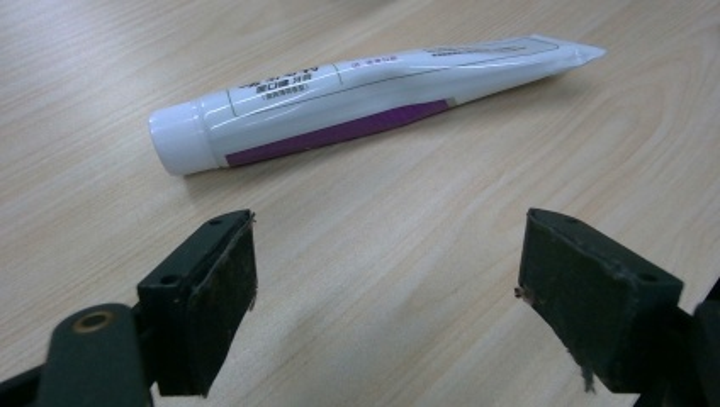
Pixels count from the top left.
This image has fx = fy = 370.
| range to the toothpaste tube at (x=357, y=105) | 0.15 m. |
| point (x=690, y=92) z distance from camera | 0.18 m. |
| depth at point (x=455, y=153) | 0.16 m. |
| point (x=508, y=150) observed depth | 0.17 m. |
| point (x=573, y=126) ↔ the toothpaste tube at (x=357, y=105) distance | 0.10 m. |
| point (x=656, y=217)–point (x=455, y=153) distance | 0.08 m. |
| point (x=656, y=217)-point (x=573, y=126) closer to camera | Point (x=656, y=217). |
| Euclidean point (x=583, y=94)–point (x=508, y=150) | 0.06 m. |
